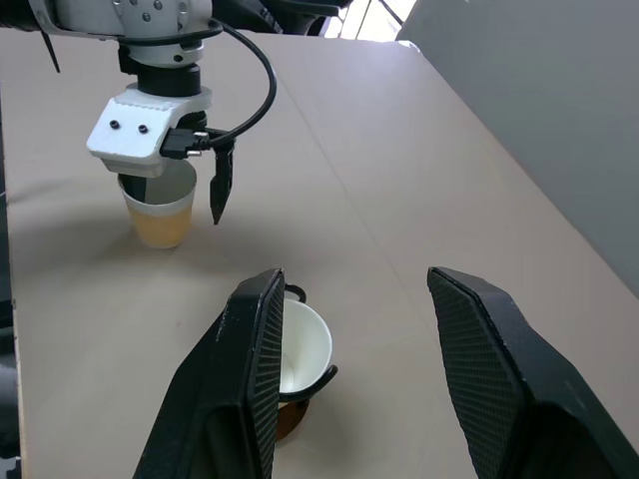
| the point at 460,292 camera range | 81 millimeters |
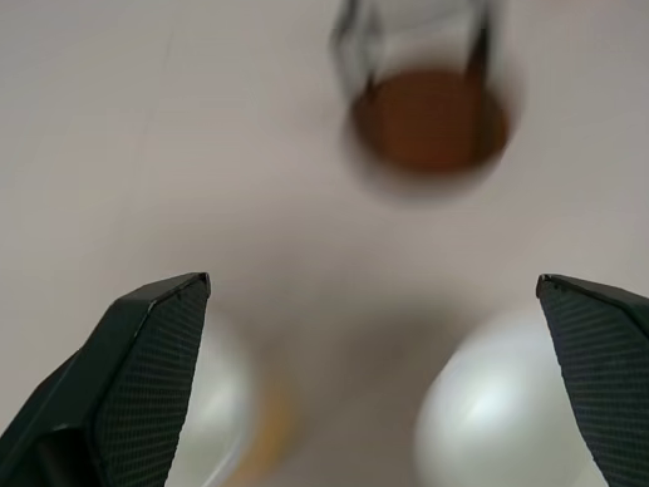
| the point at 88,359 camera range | 65 millimeters |
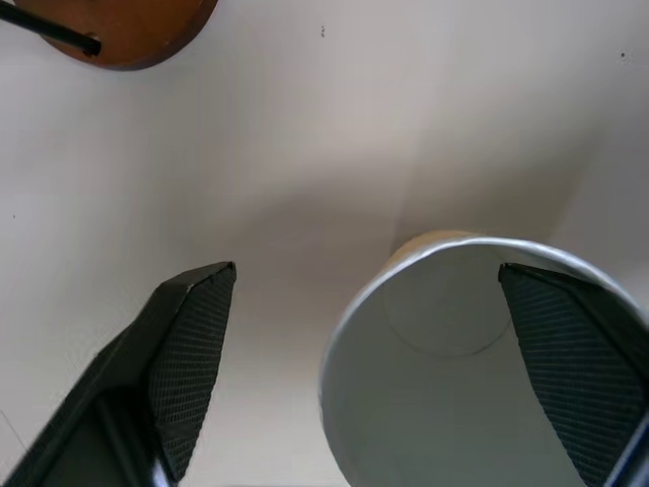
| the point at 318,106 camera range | 169 millimeters |
